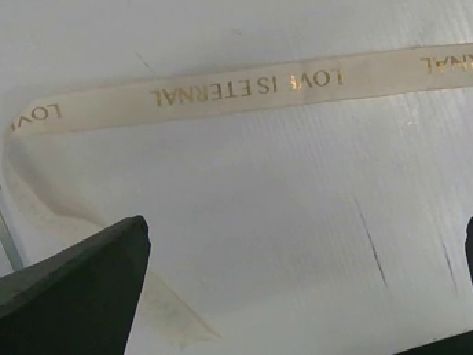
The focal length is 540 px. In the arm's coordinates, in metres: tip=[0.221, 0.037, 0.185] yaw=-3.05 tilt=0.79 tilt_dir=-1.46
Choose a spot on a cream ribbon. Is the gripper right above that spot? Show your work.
Cream ribbon: at (52, 204)
Spot straight below the gripper: (314, 168)
Offset right in the image ~ -0.161 m
Offset up in the image ~ -0.022 m
Image right, in the arm's axes = (cos(yaw), sin(yaw)) = (cos(-3.05), sin(-3.05)) = (-0.996, -0.091)
Image up, in the arm's axes = (-sin(yaw), cos(yaw)) = (0.091, -0.996)
Move = offset right * image right + offset up * image up = -0.161 * (-0.996, -0.091) + (-0.022) * (0.091, -0.996) = (0.158, 0.037) m
New position = tip + move = (0.221, 0.037) + (0.158, 0.037) = (0.379, 0.074) m
Distance to move = sqrt(0.158**2 + 0.037**2) = 0.162 m
Lined up (within 0.02 m)? 0.162 >= 0.02, so no
